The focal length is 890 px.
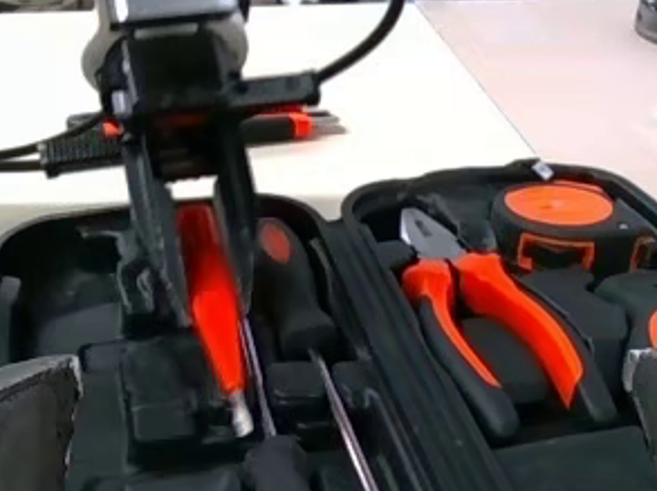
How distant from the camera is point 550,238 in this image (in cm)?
37.8

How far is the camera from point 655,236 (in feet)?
1.289

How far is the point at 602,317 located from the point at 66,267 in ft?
0.725

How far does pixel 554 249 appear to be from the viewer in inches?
14.85

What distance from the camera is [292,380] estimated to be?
305 mm

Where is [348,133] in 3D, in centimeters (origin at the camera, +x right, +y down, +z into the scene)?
(1.2, -6.8, 56.0)

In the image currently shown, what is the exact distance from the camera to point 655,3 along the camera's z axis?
2.389 feet

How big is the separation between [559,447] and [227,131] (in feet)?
0.500

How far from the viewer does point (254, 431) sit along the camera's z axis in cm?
28.9

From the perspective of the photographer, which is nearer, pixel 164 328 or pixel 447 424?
pixel 447 424

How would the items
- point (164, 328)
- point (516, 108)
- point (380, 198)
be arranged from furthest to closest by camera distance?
1. point (516, 108)
2. point (380, 198)
3. point (164, 328)

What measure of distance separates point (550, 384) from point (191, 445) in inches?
4.95

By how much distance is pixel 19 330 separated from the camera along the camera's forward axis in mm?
338

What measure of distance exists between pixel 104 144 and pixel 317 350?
0.110 metres

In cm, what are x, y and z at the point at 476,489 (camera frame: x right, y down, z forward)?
(4.4, 7.3, 26.0)

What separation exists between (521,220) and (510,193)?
1.13 inches

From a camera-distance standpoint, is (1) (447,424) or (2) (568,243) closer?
(1) (447,424)

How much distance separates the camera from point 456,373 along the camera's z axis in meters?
0.304

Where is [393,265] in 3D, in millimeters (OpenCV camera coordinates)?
(26, 9, 365)

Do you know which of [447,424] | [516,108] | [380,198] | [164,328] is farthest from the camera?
[516,108]

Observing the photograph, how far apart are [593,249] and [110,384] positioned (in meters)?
0.205

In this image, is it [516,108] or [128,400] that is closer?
[128,400]

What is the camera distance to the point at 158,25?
0.944 feet
